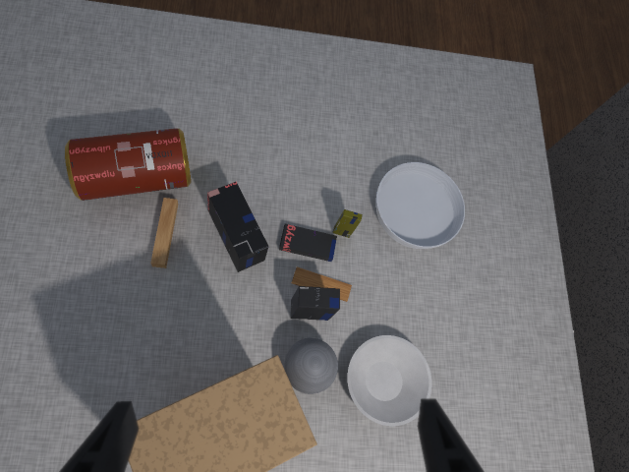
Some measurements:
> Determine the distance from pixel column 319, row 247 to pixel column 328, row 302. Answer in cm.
9.2
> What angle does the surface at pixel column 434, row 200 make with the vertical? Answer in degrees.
90
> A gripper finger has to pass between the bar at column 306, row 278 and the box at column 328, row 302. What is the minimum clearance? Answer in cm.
0.7
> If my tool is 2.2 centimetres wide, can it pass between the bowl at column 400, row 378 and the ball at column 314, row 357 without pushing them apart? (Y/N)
N.
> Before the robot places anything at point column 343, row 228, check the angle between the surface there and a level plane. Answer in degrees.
90
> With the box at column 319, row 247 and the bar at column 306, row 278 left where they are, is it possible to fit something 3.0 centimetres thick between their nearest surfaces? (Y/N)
N.
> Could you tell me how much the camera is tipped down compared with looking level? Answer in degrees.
68
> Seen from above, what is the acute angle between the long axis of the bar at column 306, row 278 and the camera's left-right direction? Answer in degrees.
16
